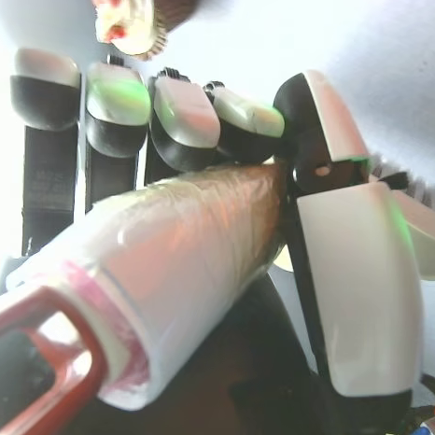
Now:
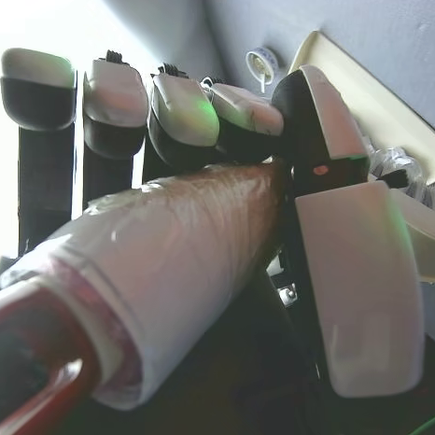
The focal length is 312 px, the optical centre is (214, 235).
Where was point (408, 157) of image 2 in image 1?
hidden
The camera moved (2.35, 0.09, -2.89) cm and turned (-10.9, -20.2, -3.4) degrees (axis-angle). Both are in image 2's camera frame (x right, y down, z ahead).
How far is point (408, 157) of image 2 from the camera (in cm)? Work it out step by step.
In image 1: hidden, so can't triangulate
Depth by eye ≈ 35.3 cm
